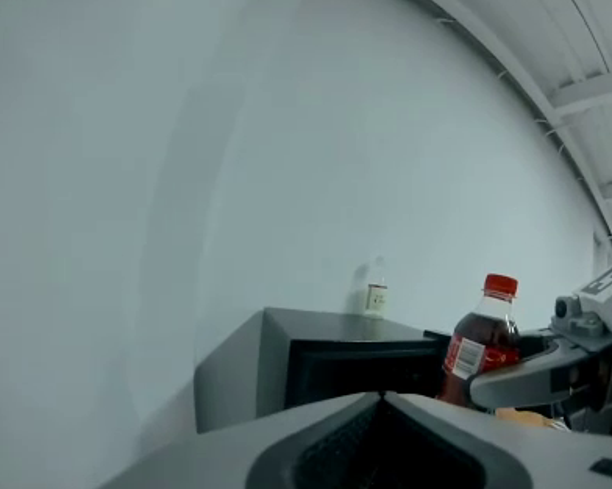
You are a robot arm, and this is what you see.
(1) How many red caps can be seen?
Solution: One
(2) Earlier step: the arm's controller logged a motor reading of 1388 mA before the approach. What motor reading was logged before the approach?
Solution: The logged motor reading was 1388 mA.
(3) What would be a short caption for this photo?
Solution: Dark drink beside a robot gripper
(4) Say the depth of the bottle at pixel 483,344. (in meters) Answer in JSON.
Solution: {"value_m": 0.134}
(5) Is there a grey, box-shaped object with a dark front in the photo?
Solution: Yes, there is.
